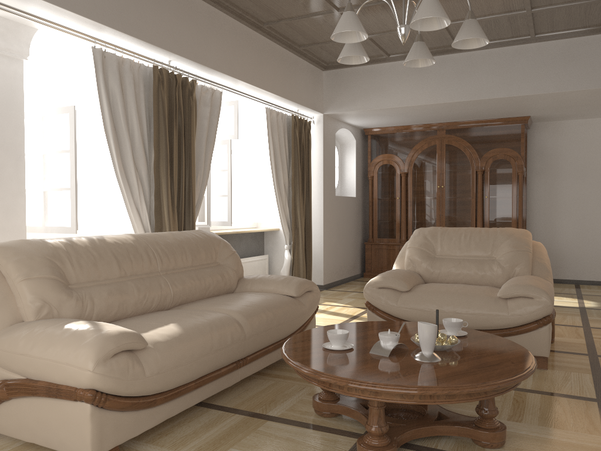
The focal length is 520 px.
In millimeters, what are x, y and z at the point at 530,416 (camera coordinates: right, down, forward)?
(1165, 963, 2632)

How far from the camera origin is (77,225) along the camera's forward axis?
12.3 ft

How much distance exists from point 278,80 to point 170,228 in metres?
2.37

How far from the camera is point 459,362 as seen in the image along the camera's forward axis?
87.6 inches

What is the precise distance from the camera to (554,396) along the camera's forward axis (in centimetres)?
290

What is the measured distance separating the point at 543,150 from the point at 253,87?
4504 mm

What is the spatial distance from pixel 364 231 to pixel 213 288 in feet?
16.5

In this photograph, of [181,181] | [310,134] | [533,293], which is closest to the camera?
[533,293]

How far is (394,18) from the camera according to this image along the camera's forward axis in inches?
199

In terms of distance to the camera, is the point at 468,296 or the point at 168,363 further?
the point at 468,296

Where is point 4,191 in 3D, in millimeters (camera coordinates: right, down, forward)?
(-1971, -225, 3471)

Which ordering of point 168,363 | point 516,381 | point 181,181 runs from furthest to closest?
point 181,181, point 168,363, point 516,381

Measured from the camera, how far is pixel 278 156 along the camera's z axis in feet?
19.9

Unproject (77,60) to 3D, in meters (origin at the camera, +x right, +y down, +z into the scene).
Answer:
(-1.72, -1.28, 4.02)

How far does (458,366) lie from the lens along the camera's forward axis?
2159 millimetres

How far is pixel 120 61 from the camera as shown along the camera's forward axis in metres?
3.90

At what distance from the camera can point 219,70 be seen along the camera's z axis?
4.72 meters

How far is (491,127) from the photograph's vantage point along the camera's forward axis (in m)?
7.23

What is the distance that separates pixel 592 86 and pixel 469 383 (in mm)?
4684

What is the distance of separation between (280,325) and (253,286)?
56 centimetres

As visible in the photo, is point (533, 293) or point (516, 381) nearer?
point (516, 381)

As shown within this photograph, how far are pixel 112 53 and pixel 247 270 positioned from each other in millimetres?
3457

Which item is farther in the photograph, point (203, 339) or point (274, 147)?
point (274, 147)
